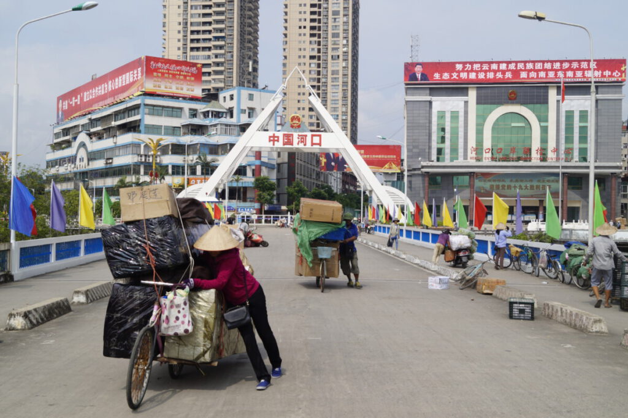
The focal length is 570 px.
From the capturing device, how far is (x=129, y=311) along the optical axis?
206 inches

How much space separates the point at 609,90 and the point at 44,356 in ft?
258

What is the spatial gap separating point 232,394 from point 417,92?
235ft

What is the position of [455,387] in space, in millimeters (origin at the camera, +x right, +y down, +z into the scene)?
(1344, 1686, 5410)

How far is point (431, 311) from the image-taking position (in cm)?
1031

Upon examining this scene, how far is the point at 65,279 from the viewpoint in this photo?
14.9m

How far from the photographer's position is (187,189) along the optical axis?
181 ft

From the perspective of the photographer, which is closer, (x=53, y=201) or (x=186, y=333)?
(x=186, y=333)

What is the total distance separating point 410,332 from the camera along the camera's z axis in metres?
8.16

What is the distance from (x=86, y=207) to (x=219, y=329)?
15192 millimetres

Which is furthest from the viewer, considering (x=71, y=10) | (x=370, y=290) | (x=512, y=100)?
(x=512, y=100)

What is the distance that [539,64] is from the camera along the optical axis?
7194 cm

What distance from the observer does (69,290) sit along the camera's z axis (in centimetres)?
1260

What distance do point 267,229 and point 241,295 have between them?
167ft

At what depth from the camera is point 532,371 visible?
6.10m

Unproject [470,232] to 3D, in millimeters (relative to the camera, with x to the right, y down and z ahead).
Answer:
(5043, 763, 18469)

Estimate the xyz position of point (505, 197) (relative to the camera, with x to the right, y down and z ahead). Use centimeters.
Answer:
(2418, -143, 7212)

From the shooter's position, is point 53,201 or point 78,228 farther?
point 78,228

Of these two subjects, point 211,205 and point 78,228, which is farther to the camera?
point 211,205

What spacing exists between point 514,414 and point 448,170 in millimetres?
68719

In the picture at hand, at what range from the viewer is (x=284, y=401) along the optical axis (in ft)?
16.3

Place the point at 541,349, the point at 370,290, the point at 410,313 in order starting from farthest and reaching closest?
the point at 370,290 > the point at 410,313 > the point at 541,349

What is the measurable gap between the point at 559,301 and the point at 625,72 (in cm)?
7116
